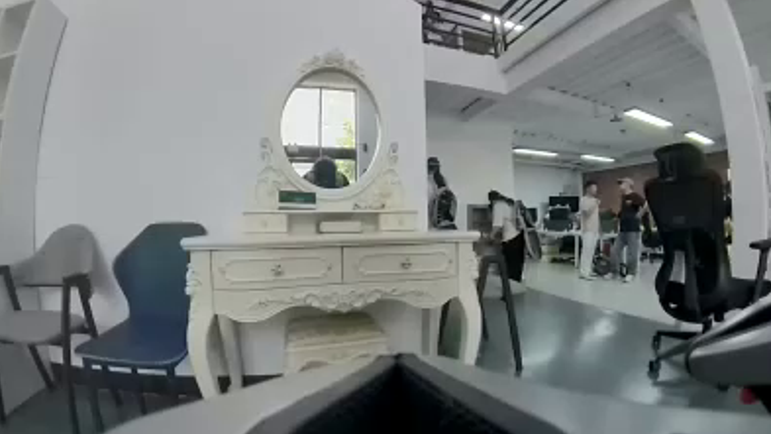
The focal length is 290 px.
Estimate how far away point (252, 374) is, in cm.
119.7
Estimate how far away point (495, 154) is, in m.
4.431
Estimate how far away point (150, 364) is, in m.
0.669
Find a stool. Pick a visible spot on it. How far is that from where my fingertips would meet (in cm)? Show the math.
Where the fingertips would meet: pixel (410, 351), depth ≈ 11.0 cm
Stool: pixel (326, 340), depth ≈ 95.4 cm
Ahead = object depth − fingertip depth = 95.4 − 11.0 = 84.4 cm
Right of the fingertips ≈ -22.4 cm
Down from the fingertips ≈ 37.4 cm
Straight-line distance = √(ahead² + right² + down²) = √(84.4² + (-22.4)² + 37.4²) = 95.0 cm
